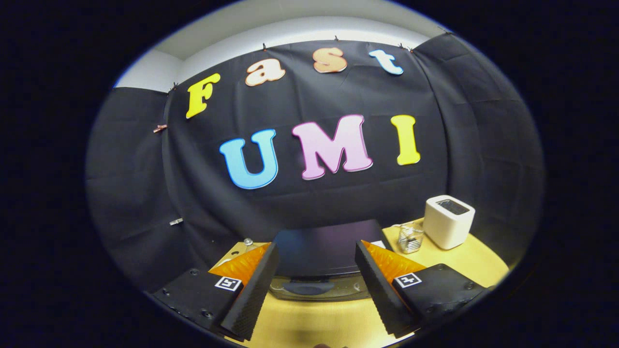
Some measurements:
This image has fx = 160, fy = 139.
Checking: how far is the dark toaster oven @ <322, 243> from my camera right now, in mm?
387 millimeters, roughly.

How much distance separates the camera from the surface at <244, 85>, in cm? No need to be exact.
I'd say 68 centimeters.

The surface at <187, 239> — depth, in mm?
Depth: 695 millimeters.

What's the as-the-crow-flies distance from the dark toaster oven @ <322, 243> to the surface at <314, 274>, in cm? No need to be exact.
It's about 12 centimeters.

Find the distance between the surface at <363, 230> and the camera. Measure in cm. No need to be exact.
41 centimeters from the camera.

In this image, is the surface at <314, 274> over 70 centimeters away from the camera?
Nope.

